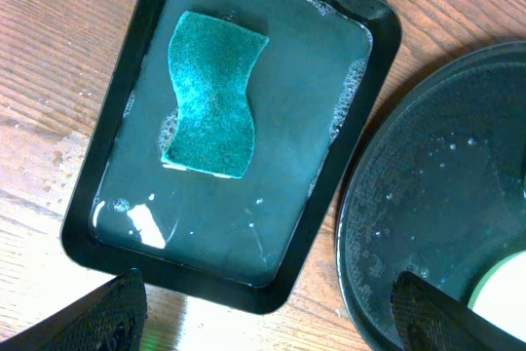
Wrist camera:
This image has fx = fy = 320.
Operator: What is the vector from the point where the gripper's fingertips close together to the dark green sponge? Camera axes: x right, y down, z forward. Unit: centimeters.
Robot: (-4.0, -13.0, 14.4)
